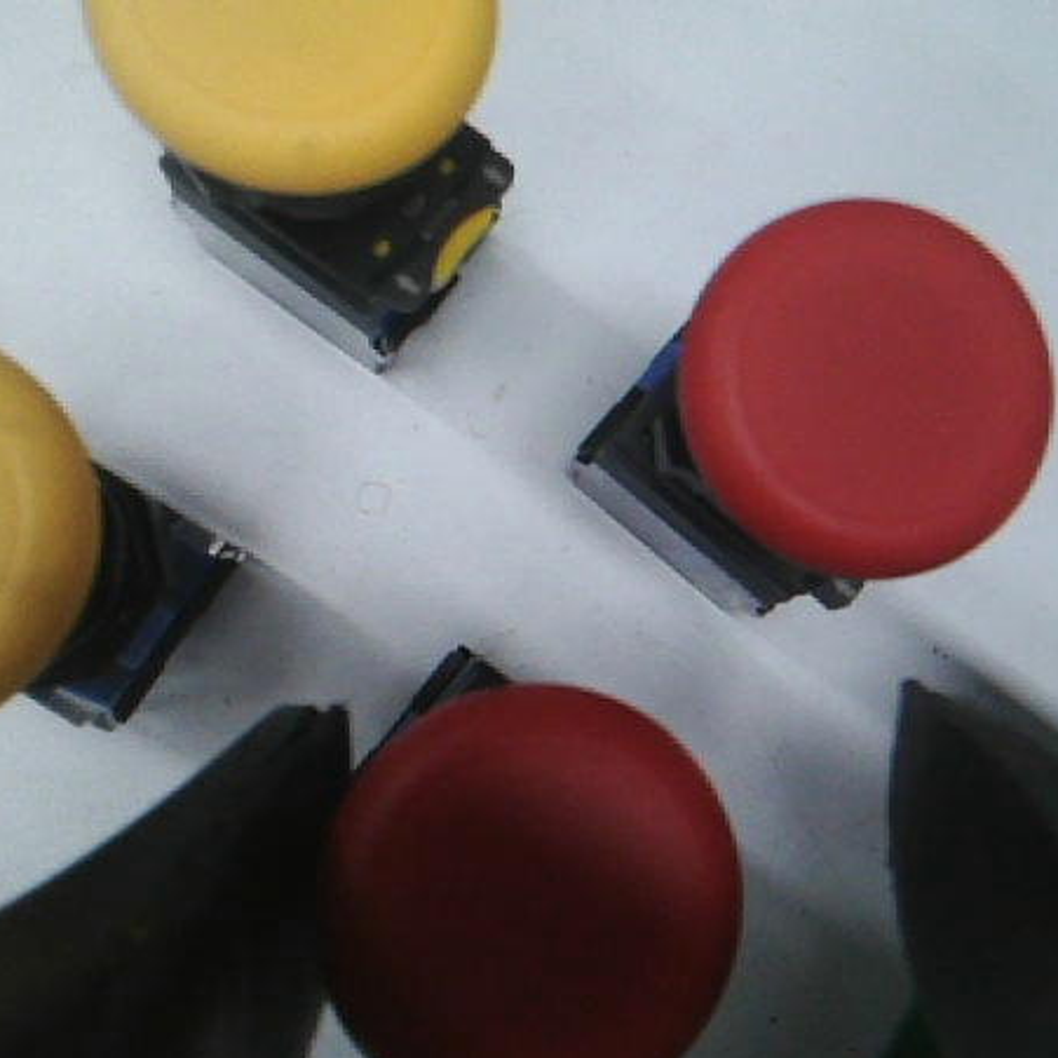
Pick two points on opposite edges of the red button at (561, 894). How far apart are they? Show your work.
True size: about 3.8 cm
Opposite edges: (322, 894), (742, 894)
Apparent size = 742 - 322 = 420 px
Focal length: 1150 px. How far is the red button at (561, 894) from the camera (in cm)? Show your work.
Depth = focal length * true size / apparent size = 1150 * 3.8 / 420 = 10.4 cm
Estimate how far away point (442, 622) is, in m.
0.177
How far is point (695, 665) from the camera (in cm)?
18.3
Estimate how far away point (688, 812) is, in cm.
10.5
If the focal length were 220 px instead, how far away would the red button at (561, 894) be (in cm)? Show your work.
Depth = focal length * true size / apparent size = 220 * 3.8 / 420 = 2.0 cm
